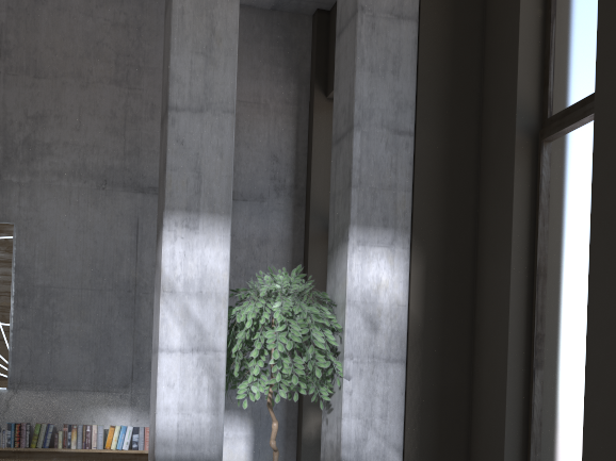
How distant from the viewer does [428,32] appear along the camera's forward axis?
20.4 ft

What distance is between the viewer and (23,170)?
28.9ft

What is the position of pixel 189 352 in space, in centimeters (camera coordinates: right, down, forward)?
(-71, 73, 553)

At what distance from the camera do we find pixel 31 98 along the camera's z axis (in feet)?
29.3

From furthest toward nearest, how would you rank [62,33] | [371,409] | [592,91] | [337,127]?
[62,33] → [337,127] → [371,409] → [592,91]

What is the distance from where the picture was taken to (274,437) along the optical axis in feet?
19.1

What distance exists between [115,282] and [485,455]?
444 cm

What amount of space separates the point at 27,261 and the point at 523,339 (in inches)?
198

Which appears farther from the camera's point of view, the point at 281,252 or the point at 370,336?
the point at 281,252

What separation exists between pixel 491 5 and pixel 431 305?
1930mm

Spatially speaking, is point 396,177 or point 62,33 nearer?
point 396,177

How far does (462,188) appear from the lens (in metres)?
6.11

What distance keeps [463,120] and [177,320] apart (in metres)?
2.24

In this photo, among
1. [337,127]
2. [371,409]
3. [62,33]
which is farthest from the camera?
[62,33]

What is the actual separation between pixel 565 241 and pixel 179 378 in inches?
93.4

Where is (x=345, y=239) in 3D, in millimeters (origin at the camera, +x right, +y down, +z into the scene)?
(238, 59, 5944)

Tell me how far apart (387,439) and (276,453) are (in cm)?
71

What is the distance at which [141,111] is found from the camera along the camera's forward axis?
30.1 feet

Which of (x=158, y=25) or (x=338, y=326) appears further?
(x=158, y=25)

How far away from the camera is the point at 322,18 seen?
956 cm

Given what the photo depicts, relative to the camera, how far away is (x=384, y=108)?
607 cm

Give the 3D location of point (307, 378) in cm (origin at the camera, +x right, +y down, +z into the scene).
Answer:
(0, 95, 595)

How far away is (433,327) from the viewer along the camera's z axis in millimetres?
5923
